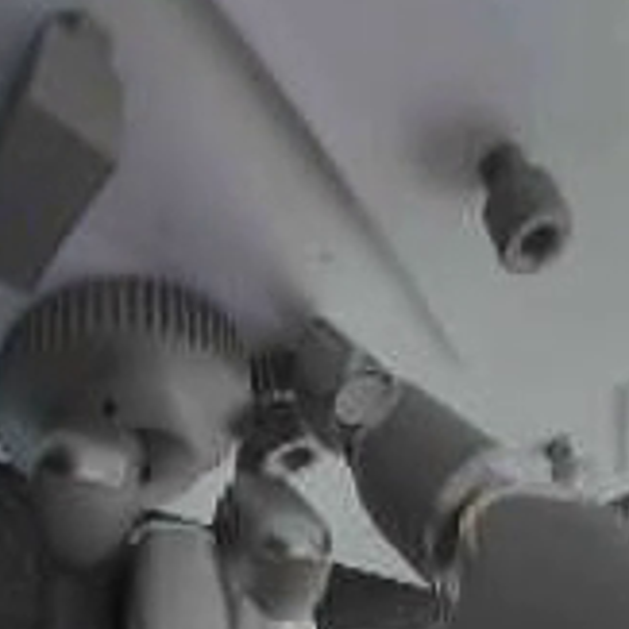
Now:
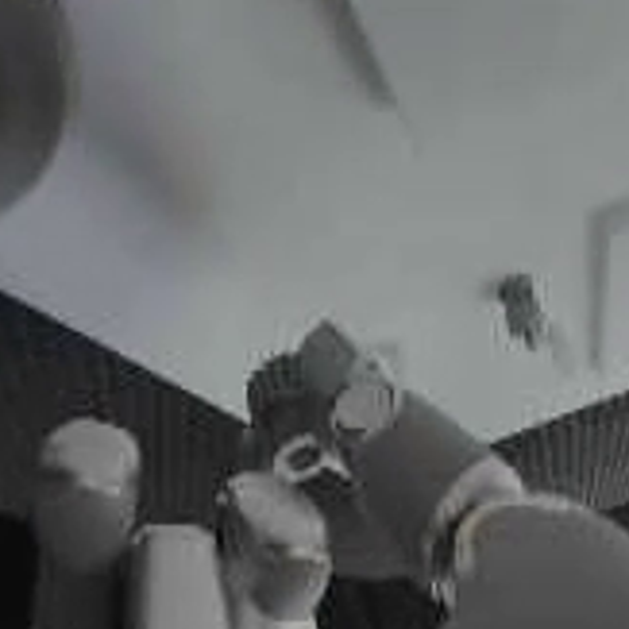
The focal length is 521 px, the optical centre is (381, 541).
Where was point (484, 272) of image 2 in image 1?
[531, 439]
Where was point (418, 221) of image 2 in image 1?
[482, 420]
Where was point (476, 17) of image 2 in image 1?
[536, 318]
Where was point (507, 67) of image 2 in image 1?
[556, 336]
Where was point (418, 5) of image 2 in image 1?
[497, 325]
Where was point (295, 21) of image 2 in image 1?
[402, 329]
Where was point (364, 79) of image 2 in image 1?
[449, 351]
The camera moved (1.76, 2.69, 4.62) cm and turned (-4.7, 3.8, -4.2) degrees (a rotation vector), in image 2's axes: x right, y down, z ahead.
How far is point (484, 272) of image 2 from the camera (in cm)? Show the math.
Match in image 1: (531, 439)
Lens distortion: too large to triangulate
Estimated depth ≈ 17.3 cm
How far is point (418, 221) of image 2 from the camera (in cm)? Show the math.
Match in image 1: (482, 420)
Lens distortion: too large to triangulate
Estimated depth ≈ 14.5 cm
